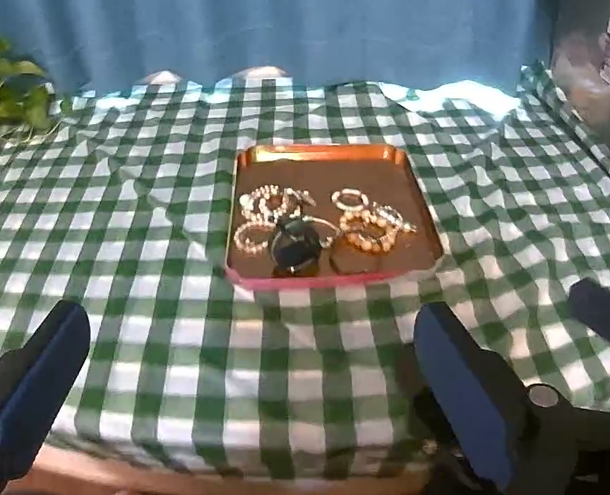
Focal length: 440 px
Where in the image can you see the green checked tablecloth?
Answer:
121,242
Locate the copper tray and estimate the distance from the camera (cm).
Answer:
319,154, 65 cm
